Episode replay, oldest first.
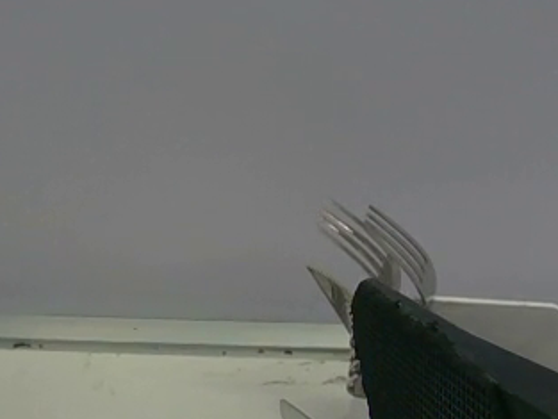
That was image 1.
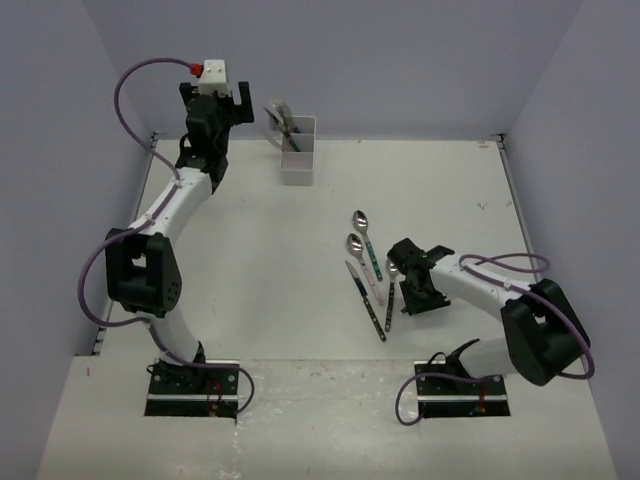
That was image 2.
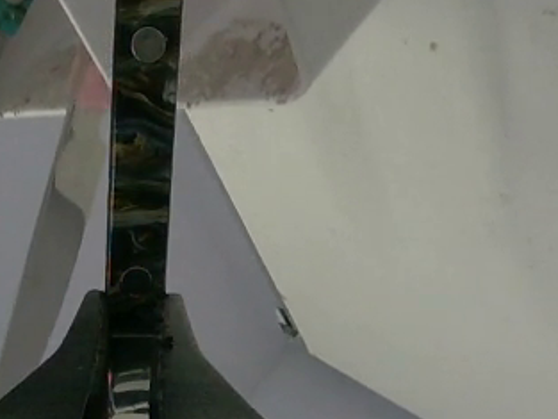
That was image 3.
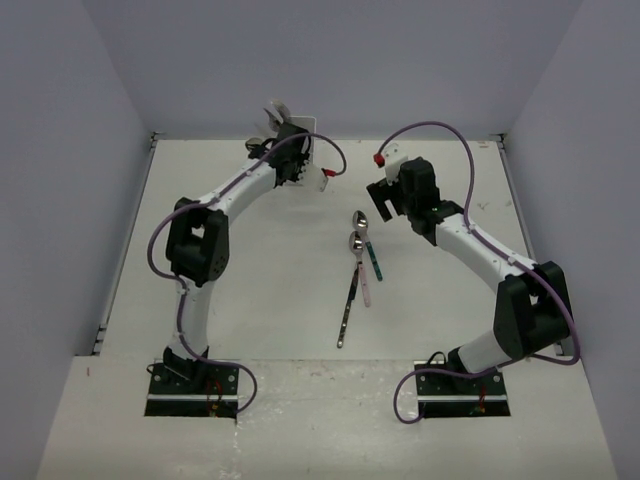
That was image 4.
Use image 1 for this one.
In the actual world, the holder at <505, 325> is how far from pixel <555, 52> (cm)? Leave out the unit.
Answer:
14.4
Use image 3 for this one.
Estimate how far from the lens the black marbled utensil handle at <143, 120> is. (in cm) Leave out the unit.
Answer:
11.0
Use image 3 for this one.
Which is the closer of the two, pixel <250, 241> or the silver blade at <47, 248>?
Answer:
silver blade at <47, 248>
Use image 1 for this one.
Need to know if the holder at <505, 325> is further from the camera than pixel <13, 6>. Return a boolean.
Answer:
true
